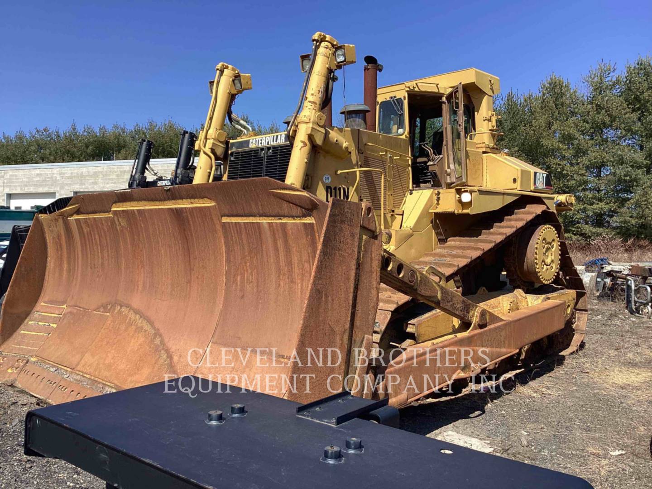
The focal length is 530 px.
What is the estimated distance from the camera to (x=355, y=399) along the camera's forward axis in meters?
1.95

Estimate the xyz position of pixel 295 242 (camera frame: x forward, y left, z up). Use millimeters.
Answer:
(3361, 194, 13)

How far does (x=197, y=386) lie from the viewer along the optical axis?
2.08 meters

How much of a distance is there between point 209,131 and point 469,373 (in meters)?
4.05

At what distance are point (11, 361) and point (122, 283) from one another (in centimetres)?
117

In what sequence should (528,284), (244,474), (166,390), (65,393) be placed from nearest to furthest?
(244,474) → (166,390) → (65,393) → (528,284)

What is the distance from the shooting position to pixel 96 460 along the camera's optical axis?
1.59 meters

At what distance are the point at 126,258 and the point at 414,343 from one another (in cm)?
264

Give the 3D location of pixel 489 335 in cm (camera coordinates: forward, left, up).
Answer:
(467, -144, -80)

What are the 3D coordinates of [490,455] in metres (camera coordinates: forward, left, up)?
(1.45, -0.45, -0.58)

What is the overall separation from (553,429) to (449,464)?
11.4 ft

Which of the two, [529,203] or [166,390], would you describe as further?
[529,203]

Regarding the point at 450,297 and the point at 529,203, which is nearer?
the point at 450,297

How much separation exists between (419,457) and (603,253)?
20594mm

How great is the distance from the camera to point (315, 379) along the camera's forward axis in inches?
114

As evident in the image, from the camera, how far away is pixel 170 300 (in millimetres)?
4285

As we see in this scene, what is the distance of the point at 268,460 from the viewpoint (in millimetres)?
1440

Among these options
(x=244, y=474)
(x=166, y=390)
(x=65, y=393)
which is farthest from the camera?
(x=65, y=393)

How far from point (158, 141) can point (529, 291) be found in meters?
30.9

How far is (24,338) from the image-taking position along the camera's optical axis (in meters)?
4.90

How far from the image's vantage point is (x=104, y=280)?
4914mm

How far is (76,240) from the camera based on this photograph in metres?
5.16

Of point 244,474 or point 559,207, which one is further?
point 559,207
